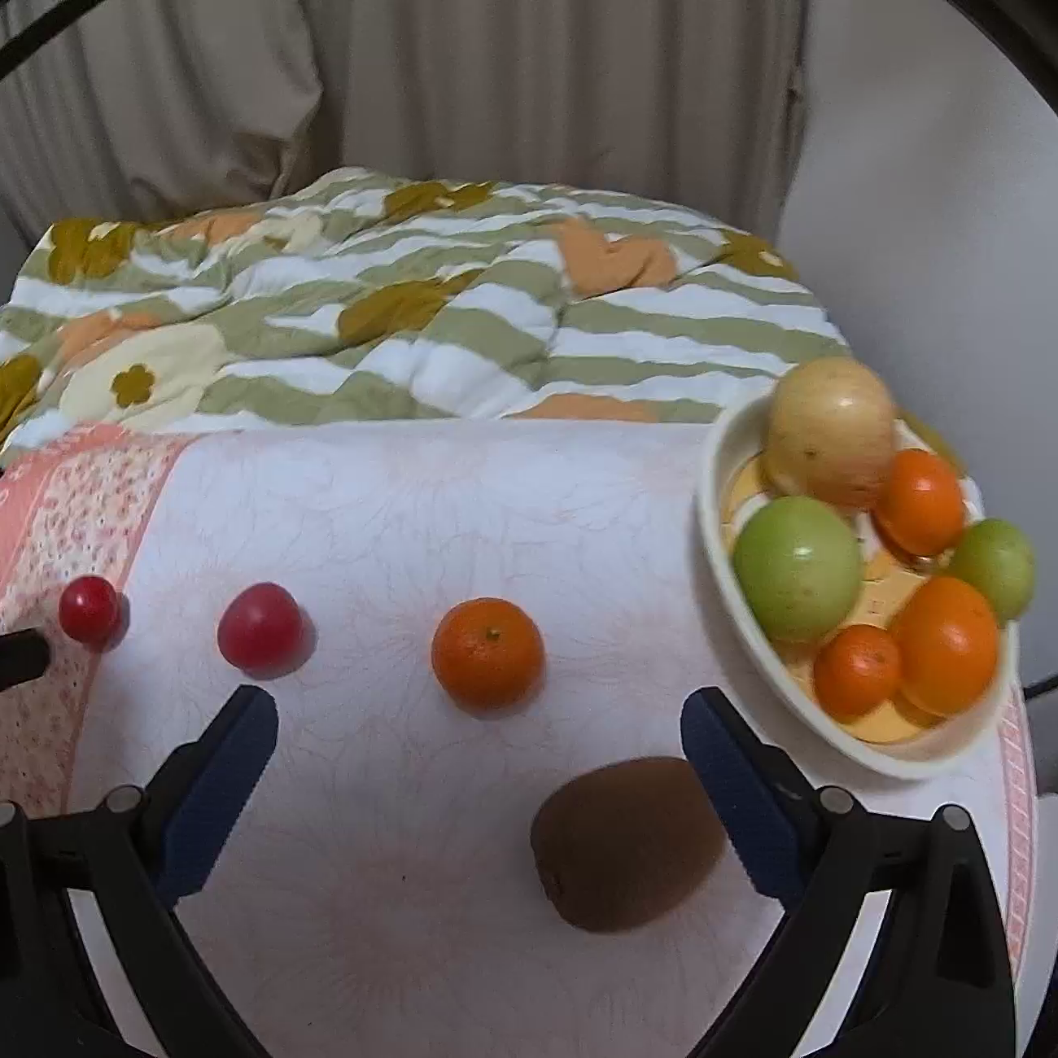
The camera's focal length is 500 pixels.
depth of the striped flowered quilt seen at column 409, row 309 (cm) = 56.6
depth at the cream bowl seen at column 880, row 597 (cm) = 18.0
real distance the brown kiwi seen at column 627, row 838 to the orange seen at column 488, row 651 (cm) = 7.0
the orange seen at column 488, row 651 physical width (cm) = 3.6
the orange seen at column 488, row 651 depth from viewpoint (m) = 0.151
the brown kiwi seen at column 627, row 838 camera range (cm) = 11.3
